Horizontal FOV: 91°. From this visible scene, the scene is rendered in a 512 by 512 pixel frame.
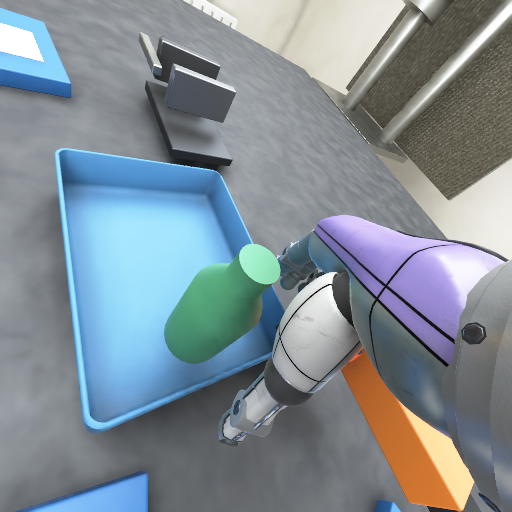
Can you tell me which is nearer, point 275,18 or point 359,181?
point 359,181

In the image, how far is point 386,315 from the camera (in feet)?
0.205

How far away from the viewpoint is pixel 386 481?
9.56 inches

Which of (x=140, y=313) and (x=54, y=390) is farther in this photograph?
(x=140, y=313)

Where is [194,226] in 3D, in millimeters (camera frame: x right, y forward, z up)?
(-73, 294, 35)

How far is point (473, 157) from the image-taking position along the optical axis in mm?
1066

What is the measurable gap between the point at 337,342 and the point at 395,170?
6.304 feet

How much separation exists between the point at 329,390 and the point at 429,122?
4.616 feet

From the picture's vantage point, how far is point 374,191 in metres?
0.705

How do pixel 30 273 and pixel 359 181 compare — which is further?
pixel 359 181

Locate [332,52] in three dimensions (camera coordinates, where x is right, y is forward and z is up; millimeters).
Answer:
(601, 1961, 1599)

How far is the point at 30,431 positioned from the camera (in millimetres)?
149

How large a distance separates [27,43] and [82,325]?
363 millimetres

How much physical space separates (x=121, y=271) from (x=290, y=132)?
1.862 feet

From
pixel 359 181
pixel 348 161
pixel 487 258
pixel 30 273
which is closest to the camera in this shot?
pixel 487 258

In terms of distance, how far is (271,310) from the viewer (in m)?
0.247

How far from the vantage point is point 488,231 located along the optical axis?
1332 mm

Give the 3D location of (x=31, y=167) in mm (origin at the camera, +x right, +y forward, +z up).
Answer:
(-217, 241, 86)

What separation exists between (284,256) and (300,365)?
9.3 cm

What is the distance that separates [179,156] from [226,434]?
1.060 feet

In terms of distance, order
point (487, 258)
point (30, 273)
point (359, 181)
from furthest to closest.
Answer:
point (359, 181)
point (30, 273)
point (487, 258)

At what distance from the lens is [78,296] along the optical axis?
7.65 inches

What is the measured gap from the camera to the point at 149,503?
157 millimetres
